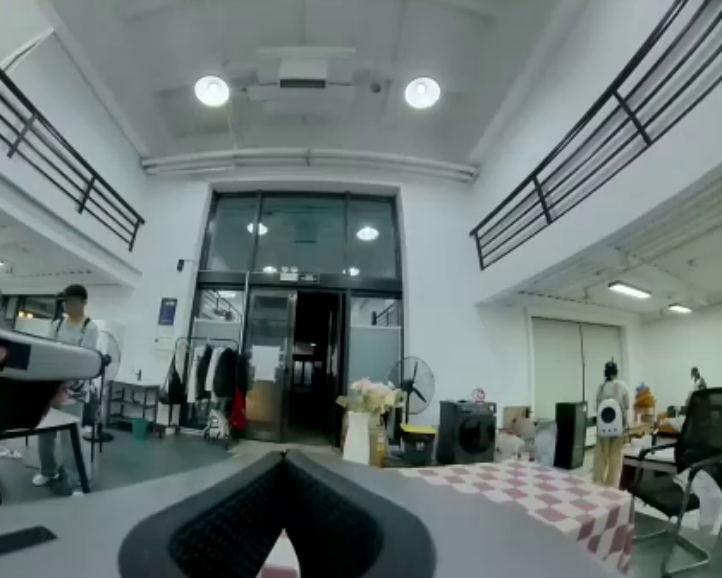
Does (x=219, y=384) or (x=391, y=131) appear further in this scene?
(x=391, y=131)

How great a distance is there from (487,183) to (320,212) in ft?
9.937

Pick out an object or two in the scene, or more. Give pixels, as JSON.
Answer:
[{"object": "checked table", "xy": [545, 498]}]

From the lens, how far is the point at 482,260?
452.7 centimetres

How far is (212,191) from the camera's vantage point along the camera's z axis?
435.9cm

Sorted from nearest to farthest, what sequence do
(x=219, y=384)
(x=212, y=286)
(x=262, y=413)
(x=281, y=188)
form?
(x=219, y=384) < (x=262, y=413) < (x=212, y=286) < (x=281, y=188)

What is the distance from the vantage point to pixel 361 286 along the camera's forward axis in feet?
14.322

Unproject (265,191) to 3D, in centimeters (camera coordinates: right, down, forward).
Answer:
(-174.8, -192.3, 471.6)

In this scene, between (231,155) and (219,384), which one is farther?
(231,155)

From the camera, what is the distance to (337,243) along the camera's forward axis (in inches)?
184.32

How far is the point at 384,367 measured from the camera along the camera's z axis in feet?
13.415

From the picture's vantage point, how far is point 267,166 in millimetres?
4440

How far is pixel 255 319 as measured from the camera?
3867 mm

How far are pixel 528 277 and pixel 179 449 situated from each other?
16.068 ft

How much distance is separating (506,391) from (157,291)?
19.538 feet

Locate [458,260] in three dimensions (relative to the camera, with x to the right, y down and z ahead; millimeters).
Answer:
(1668, -498, 4594)

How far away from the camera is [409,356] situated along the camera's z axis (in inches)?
147.10

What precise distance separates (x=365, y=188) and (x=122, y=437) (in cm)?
559.9
